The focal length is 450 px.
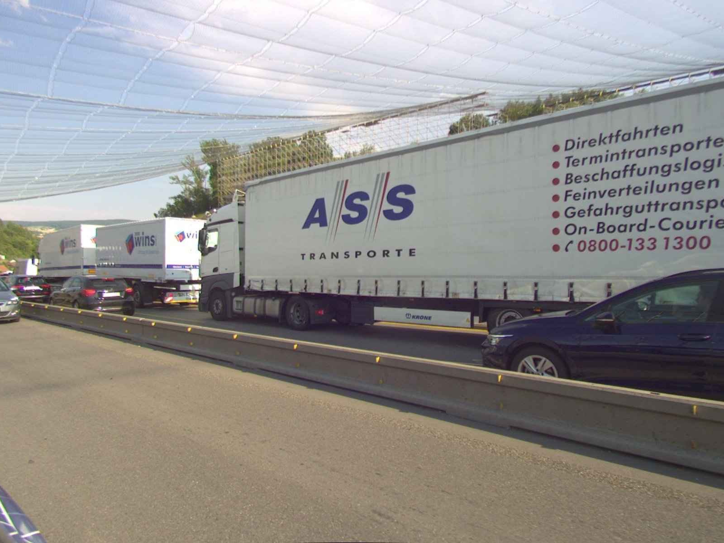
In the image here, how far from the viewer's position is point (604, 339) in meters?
4.65

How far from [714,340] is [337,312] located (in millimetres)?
8726

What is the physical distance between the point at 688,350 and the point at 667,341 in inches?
7.2

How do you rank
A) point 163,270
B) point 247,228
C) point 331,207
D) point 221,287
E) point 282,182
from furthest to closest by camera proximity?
point 163,270
point 221,287
point 247,228
point 282,182
point 331,207

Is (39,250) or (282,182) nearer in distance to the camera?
(282,182)

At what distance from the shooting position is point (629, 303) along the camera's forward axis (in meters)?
4.65

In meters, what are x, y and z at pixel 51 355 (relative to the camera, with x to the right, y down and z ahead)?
(-5.61, 1.48, 8.03)

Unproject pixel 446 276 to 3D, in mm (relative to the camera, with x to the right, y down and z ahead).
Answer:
(1630, 95, 8801)

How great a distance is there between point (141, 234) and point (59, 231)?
35.7 feet

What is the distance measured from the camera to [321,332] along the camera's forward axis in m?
11.4

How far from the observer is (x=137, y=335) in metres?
9.82

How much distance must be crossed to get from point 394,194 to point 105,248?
56.6ft

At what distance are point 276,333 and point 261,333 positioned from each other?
0.43 metres

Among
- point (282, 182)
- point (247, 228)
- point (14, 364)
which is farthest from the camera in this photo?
point (247, 228)

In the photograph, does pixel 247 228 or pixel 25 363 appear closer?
pixel 25 363

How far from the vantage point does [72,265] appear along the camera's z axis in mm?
24147

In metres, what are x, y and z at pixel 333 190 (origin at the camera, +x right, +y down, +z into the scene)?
(-0.69, -1.88, 10.75)

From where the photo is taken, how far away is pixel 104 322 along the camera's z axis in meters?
11.1

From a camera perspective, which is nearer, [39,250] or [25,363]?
[25,363]

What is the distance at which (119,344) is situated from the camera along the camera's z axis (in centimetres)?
955

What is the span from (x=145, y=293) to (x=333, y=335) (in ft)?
38.6

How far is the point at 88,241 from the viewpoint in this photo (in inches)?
925

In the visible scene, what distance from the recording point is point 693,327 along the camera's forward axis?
4.27m
